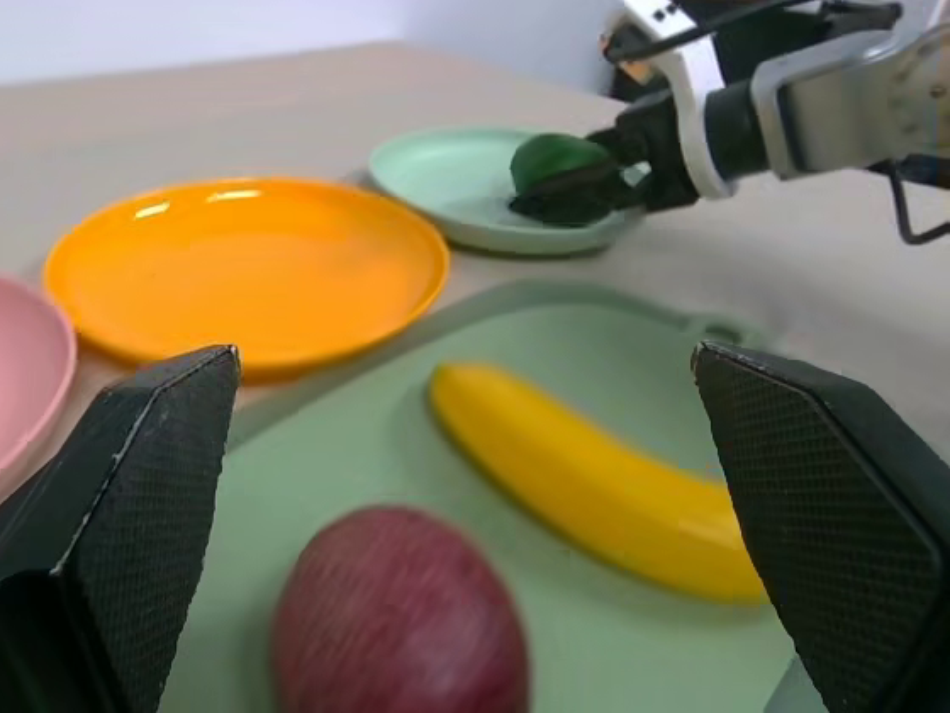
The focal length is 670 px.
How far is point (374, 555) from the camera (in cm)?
14.2
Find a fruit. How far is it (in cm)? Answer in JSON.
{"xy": [397, 620], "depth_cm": 13.0}
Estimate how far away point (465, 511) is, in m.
0.23
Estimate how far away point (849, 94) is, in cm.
29.6
